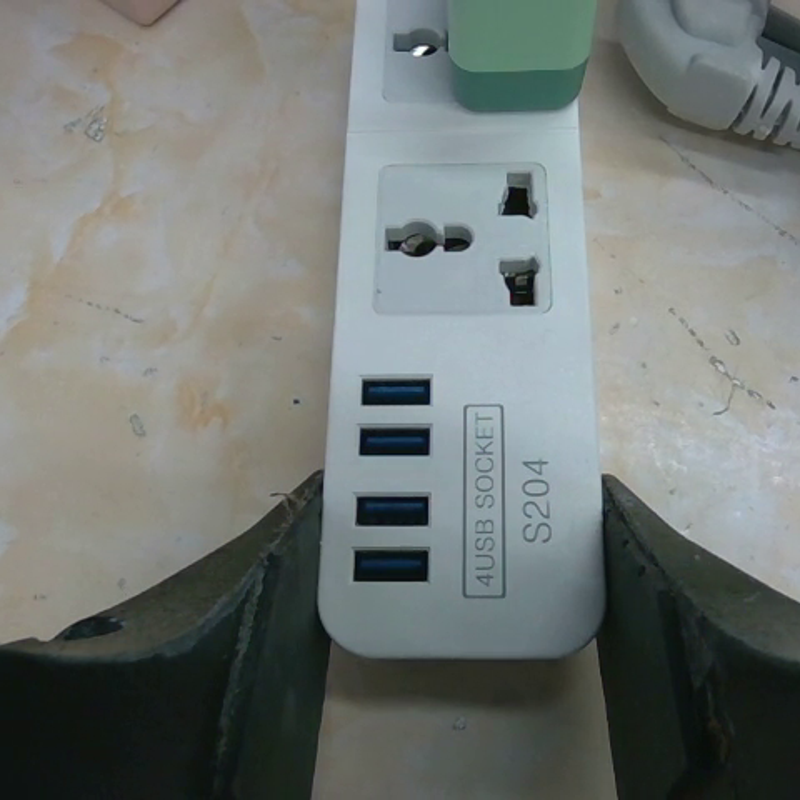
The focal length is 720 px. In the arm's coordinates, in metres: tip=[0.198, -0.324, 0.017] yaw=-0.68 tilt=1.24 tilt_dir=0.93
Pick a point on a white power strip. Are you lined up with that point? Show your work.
White power strip: at (460, 517)
Going straight down, the gripper lands at: (465, 493)
Gap right in the image: about 0.002 m
Gap up in the image: about -0.010 m
Image right, in the arm's axes = (cos(yaw), sin(yaw)) = (cos(-0.68), sin(-0.68)) = (0.778, -0.629)
Image up, in the arm's axes = (-sin(yaw), cos(yaw)) = (0.629, 0.778)
Move = gap right * image right + gap up * image up = 0.002 * (0.778, -0.629) + (-0.010) * (0.629, 0.778) = (-0.005, -0.009) m
Goal = tip + move = (0.198, -0.324) + (-0.005, -0.009) = (0.193, -0.333) m
Distance to move = sqrt((-0.005)^2 + (-0.009)^2) = 0.010 m
Lined up (within 0.02 m)? 0.010 < 0.02, so yes
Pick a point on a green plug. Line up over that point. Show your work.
Green plug: at (519, 40)
Going straight down, the gripper lands at: (465, 493)
Gap right in the image: about 0.014 m
Gap up in the image: about 0.077 m
Image right, in the arm's axes = (cos(yaw), sin(yaw)) = (cos(-0.68), sin(-0.68)) = (0.778, -0.629)
Image up, in the arm's axes = (-sin(yaw), cos(yaw)) = (0.629, 0.778)
Move = gap right * image right + gap up * image up = 0.014 * (0.778, -0.629) + 0.077 * (0.629, 0.778) = (0.059, 0.051) m
Goal = tip + move = (0.198, -0.324) + (0.059, 0.051) = (0.257, -0.273) m
Distance to move = sqrt(0.059^2 + 0.051^2) = 0.078 m
Lined up before moving (within 0.02 m)? 0.078 >= 0.02, so no
